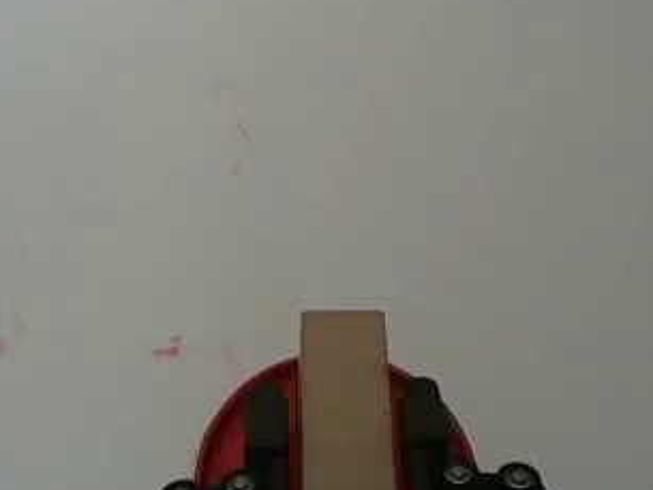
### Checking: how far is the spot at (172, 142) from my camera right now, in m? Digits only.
0.265

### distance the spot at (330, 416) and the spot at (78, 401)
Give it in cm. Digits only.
9.0

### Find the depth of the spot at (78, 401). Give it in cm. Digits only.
21.9

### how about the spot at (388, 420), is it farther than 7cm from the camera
Yes

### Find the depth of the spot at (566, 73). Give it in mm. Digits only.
296

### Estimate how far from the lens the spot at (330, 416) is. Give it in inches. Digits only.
6.2

